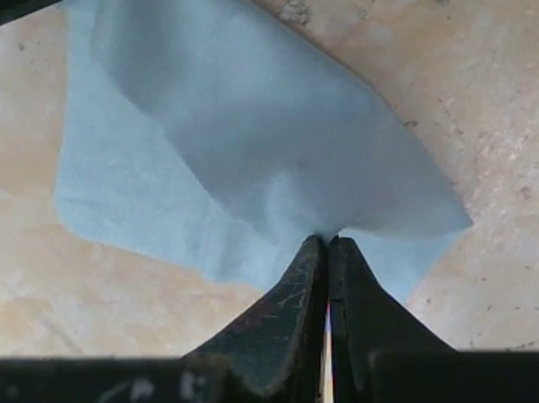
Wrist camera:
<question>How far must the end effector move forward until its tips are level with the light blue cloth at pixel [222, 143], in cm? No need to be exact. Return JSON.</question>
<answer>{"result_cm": 4}</answer>
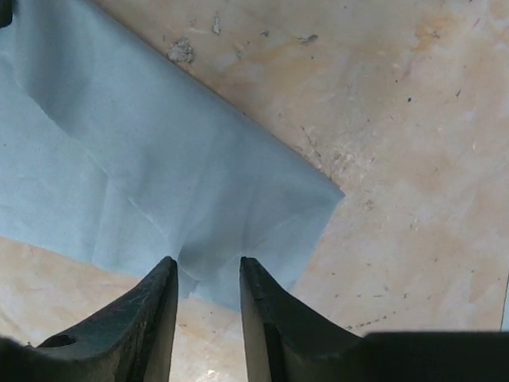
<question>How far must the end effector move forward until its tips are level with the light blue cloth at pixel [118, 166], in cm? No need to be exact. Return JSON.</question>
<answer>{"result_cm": 3}</answer>
